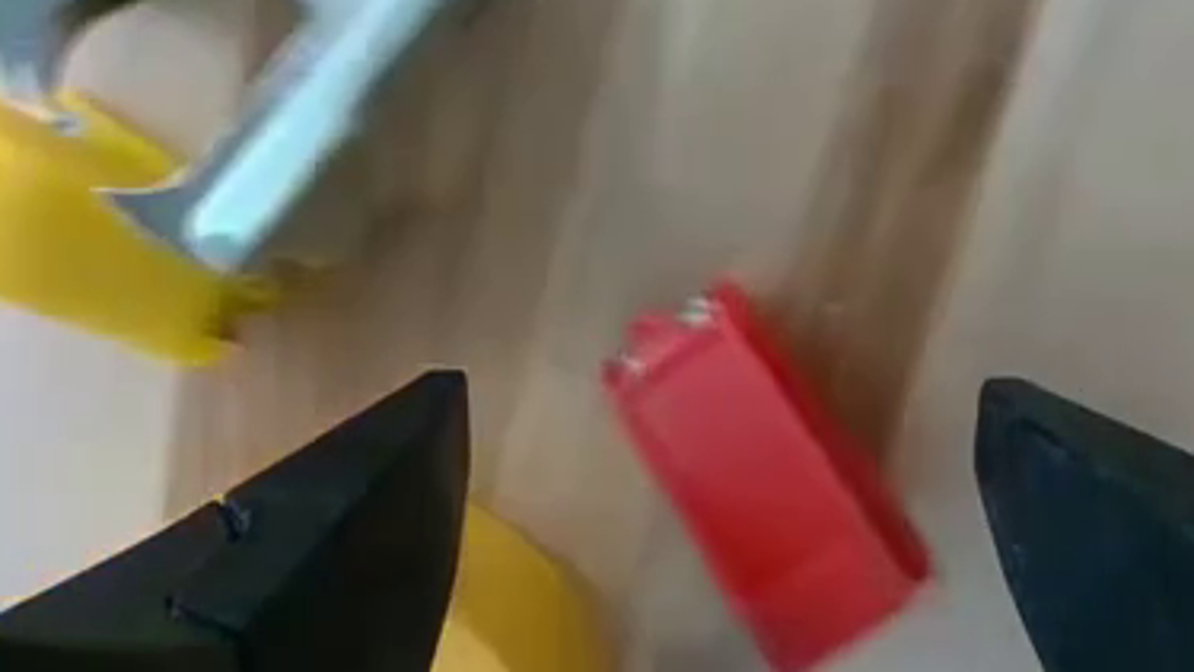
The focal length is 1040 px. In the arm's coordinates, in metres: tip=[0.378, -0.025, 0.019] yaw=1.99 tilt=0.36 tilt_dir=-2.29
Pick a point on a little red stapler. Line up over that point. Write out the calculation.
Little red stapler: pixel (765, 485)
Spot straight below the gripper: (722, 440)
Gap right in the picture ≈ 0.005 m
Gap up in the picture ≈ -0.003 m
Picture right, in the arm's axes = (cos(yaw), sin(yaw)) = (cos(1.99), sin(1.99)) = (-0.407, 0.913)
Picture up, in the arm's axes = (-sin(yaw), cos(yaw)) = (-0.913, -0.407)
Move = gap right × picture right + gap up × picture up = 0.005 × (-0.407, 0.913) + (-0.003) × (-0.913, -0.407) = (0.001, 0.006) m
Goal = tip + move = (0.378, -0.025) + (0.001, 0.006) = (0.379, -0.019) m
Length of the move = √(0.001² + 0.006²) = 0.006 m
Lined up to begin with (within 0.02 m)? 0.006 < 0.02, so yes
